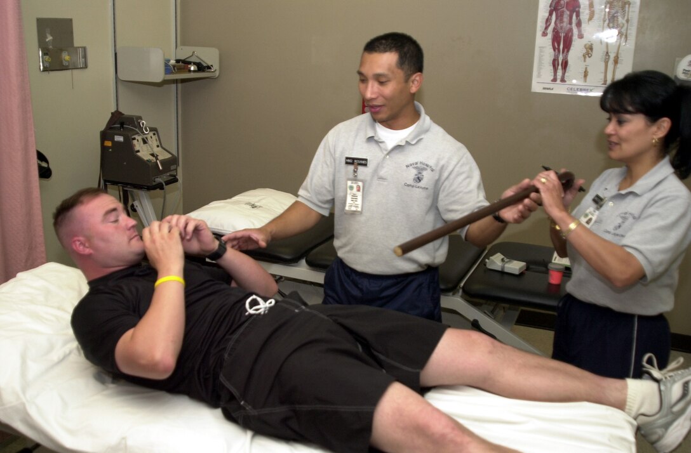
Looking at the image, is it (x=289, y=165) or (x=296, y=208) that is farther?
(x=289, y=165)

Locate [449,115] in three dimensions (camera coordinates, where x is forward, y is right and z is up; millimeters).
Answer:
(3406, 577, 616)

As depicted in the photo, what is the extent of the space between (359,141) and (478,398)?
3.10ft

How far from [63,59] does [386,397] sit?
2404 mm

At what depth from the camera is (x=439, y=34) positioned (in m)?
3.31

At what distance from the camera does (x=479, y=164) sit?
134 inches

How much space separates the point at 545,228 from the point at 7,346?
267cm

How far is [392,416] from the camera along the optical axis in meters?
1.38

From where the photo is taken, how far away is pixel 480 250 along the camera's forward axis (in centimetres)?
282

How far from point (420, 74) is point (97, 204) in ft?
3.73

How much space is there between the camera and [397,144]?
2.05 meters

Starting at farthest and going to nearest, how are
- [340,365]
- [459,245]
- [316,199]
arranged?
[459,245], [316,199], [340,365]

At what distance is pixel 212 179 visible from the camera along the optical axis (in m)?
3.97

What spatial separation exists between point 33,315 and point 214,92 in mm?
2193

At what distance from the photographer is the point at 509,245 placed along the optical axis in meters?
2.94

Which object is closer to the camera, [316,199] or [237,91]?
[316,199]

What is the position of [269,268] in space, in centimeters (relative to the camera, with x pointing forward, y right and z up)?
(270, -33, -18)

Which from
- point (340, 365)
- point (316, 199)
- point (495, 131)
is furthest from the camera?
point (495, 131)

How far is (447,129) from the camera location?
3432 millimetres

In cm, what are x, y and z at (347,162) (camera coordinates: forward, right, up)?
(211, 1, 22)

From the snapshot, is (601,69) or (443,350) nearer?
(443,350)

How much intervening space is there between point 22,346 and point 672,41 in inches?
121

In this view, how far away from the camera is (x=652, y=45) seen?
3.03 meters
